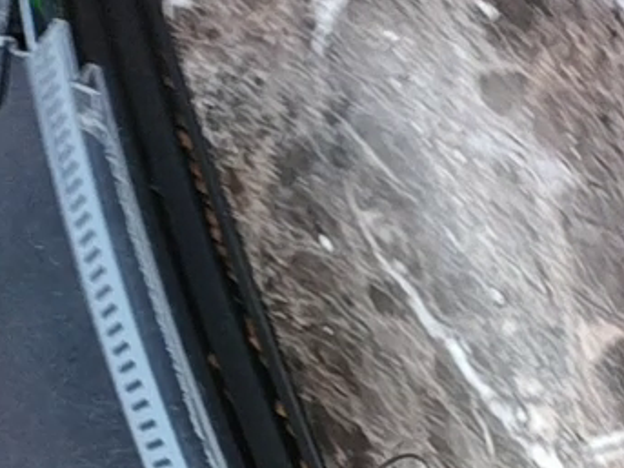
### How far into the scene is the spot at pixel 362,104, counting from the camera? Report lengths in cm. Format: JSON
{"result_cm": 23}

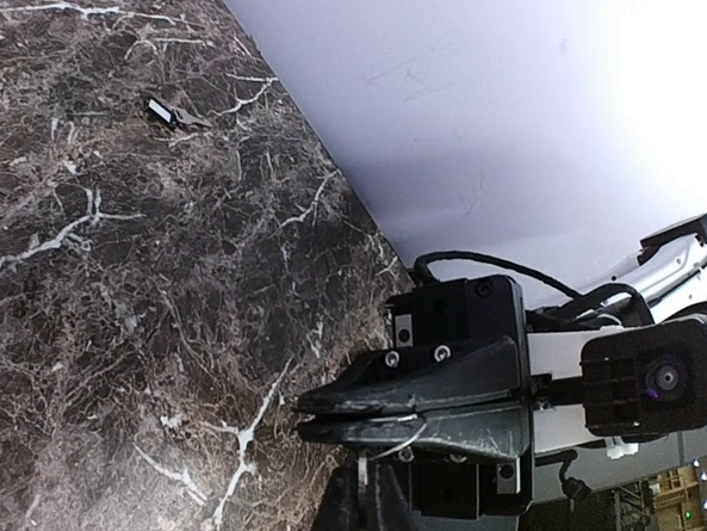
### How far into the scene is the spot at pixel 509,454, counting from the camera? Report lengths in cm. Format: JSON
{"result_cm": 13}

